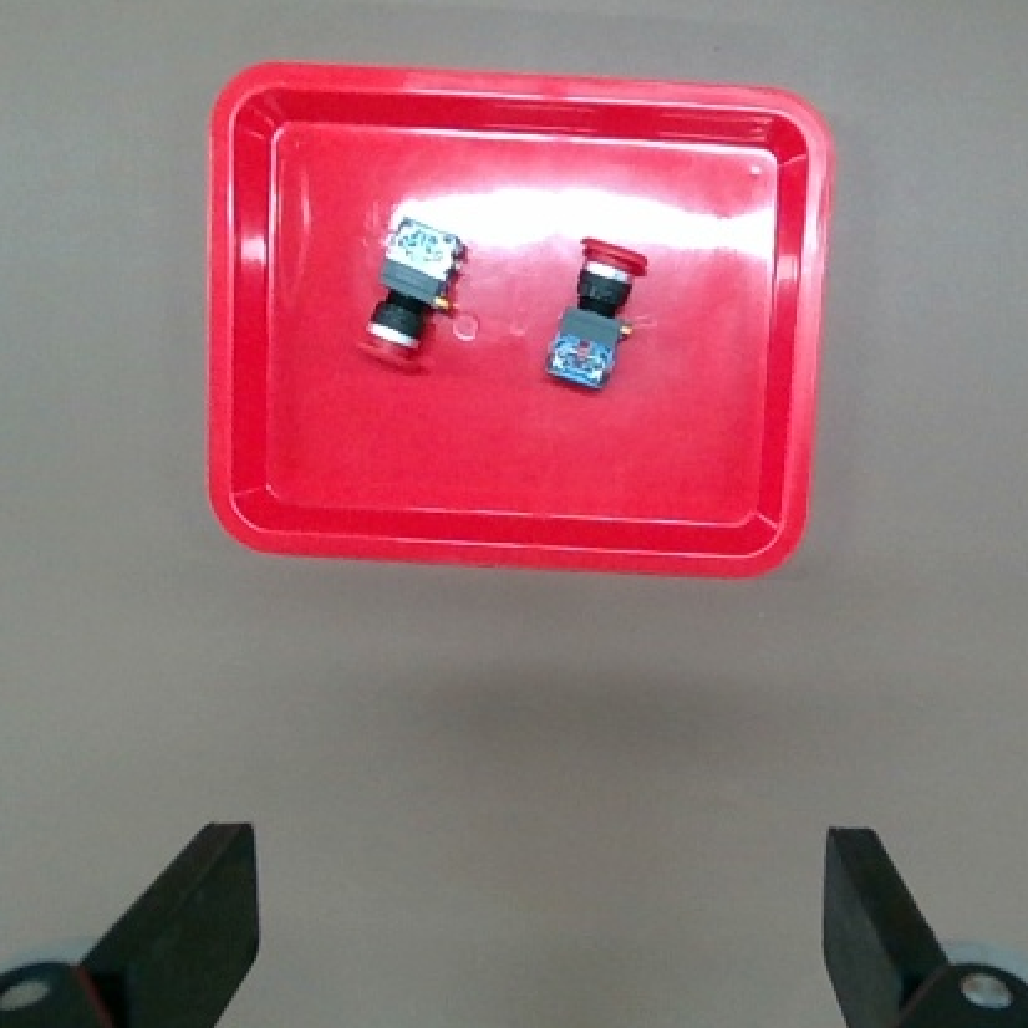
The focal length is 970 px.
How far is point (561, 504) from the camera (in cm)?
56.0
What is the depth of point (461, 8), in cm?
52.5
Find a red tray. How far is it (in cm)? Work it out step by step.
Position in the image: (299, 424)
Edges: (211, 306), (820, 335)
Size in pixels = √((820 - 211)² + (335 - 306)²) = 610 px
Actual size ≈ 32.8 cm
Distance = focal length · actual size / size in pixels = 970 · 32.8 / 610 = 52.2 cm
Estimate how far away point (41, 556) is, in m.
0.563
